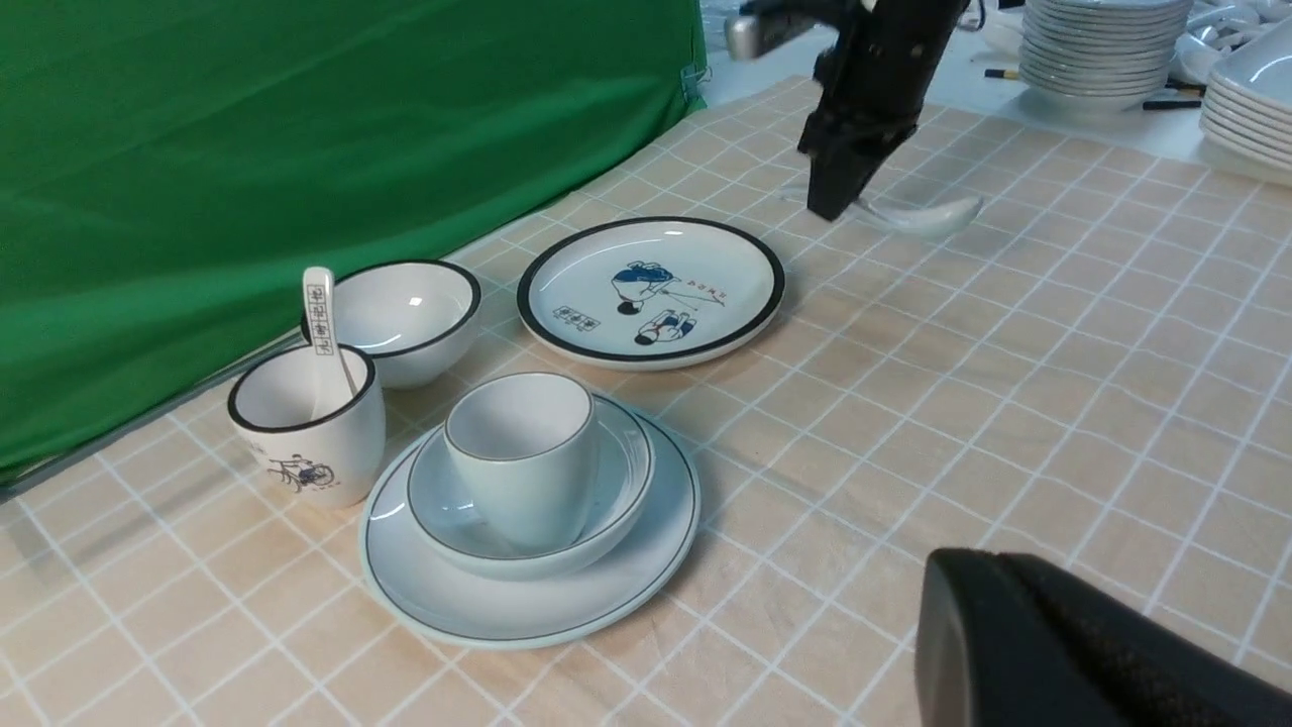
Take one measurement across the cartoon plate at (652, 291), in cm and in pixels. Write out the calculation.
Physical size ~ 18.7 cm
Opposite edges: (518, 293), (783, 293)
Size in pixels = 783 - 518 = 265 px
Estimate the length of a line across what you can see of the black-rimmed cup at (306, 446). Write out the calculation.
Physical size ~ 8.7 cm
Opposite edges: (306, 345), (306, 501)
Size in pixels = 501 - 345 = 156 px
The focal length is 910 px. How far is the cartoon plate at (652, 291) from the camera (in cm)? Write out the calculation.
Distance = focal length * physical size / size in pixels = 910 * 18.7 / 265 = 64.2 cm
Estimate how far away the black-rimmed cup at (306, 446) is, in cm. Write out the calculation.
Distance = focal length * physical size / size in pixels = 910 * 8.7 / 156 = 50.7 cm
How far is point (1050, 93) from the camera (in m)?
0.85
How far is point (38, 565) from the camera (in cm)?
50.0
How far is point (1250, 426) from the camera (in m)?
0.52
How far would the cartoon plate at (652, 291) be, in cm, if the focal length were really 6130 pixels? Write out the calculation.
Distance = focal length * physical size / size in pixels = 6130 * 18.7 / 265 = 432.6 cm
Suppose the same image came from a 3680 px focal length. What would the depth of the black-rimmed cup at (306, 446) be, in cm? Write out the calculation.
Distance = focal length * physical size / size in pixels = 3680 * 8.7 / 156 = 205.2 cm
